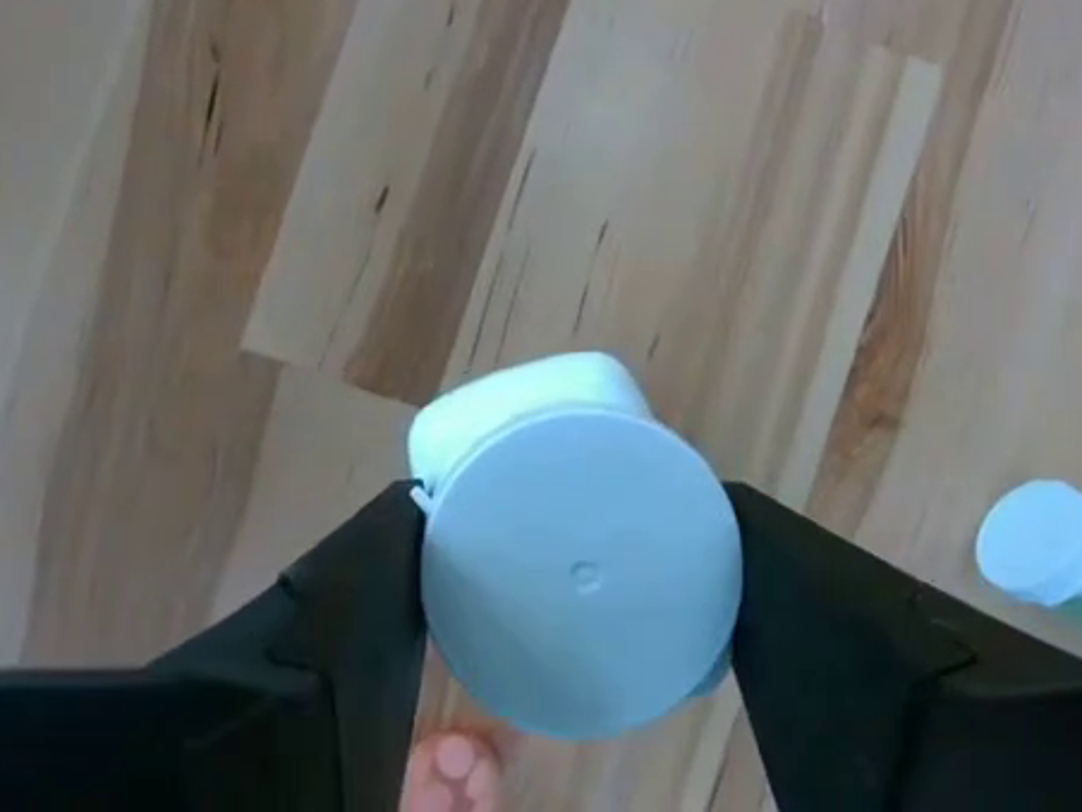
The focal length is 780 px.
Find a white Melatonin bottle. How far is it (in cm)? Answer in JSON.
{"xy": [570, 559], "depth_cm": 8.8}
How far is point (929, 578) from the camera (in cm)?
18.1
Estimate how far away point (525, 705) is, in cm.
9.0
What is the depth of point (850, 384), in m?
0.178
